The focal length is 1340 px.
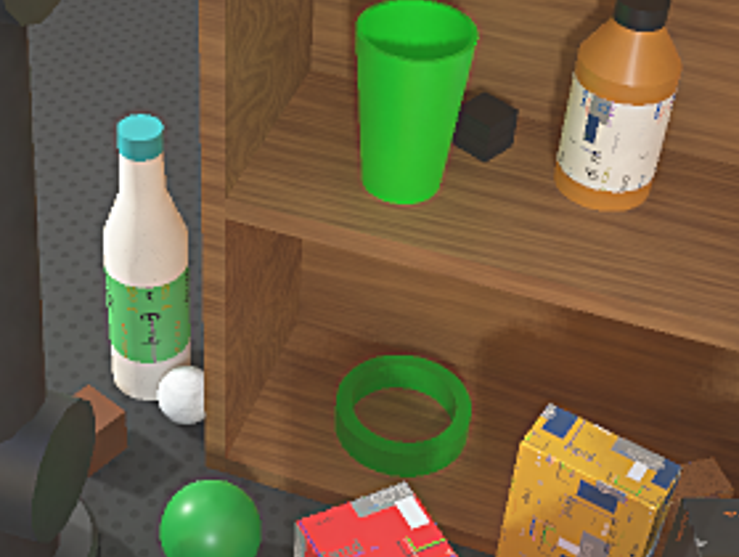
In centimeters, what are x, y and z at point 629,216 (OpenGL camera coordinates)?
(15.5, 3.7, -80.8)

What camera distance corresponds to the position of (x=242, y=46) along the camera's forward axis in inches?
29.60

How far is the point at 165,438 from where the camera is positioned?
980 millimetres

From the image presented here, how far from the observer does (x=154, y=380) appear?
3.261 ft

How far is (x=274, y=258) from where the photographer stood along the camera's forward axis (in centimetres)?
94.0

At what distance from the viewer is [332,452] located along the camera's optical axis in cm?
96.2

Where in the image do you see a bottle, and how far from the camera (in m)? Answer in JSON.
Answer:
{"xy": [621, 104], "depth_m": 0.760}

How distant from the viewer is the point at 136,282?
3.045 ft

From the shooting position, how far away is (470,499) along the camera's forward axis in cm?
94.0

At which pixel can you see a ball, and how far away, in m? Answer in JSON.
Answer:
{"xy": [184, 393], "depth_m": 0.964}

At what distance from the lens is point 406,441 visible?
38.40 inches
